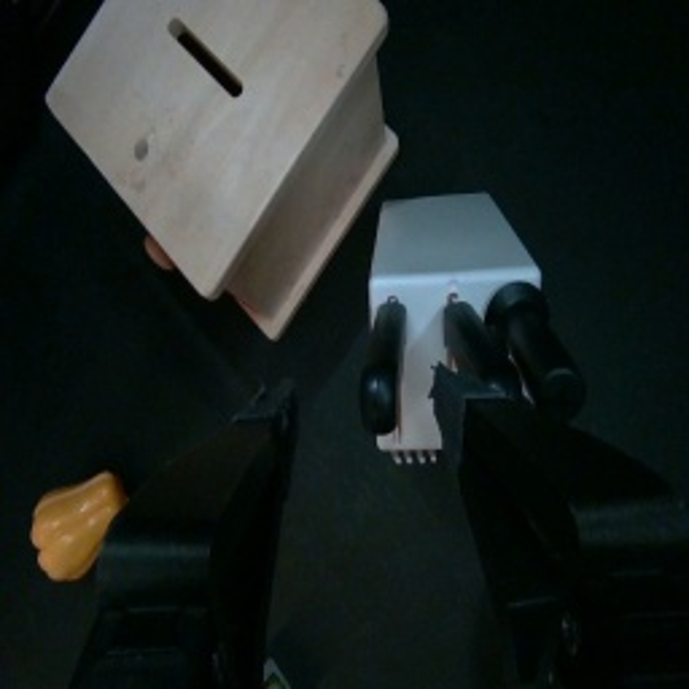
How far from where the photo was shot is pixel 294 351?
1.053ft

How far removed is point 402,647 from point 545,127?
294mm

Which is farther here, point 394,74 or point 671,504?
point 394,74

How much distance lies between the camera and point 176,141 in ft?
0.75

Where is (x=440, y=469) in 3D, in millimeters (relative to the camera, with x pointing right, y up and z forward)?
(64, -66, 290)

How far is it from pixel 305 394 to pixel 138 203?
0.15 metres

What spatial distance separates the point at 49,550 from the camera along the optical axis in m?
0.29

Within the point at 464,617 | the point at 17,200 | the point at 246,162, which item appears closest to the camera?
the point at 246,162

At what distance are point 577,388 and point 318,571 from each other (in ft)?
0.72

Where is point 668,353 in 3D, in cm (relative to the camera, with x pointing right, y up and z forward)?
(21.1, -0.6, 27.4)

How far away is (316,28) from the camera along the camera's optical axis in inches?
8.76

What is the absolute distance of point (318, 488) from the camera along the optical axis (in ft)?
1.00

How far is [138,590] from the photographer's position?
70mm

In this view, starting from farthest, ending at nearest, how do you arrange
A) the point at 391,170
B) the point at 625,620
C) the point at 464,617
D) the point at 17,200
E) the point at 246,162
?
the point at 17,200 > the point at 391,170 > the point at 464,617 > the point at 246,162 > the point at 625,620

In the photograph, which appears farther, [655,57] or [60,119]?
[655,57]

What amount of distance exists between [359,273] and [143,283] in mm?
183

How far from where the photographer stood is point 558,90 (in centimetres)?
31.3

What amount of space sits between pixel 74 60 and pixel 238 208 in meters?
0.13

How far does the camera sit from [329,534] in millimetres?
298

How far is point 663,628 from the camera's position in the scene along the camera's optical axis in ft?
0.21

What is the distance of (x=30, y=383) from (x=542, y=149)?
43.9 centimetres

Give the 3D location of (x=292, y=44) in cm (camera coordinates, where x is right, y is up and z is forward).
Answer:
(-2.9, 11.9, 22.3)
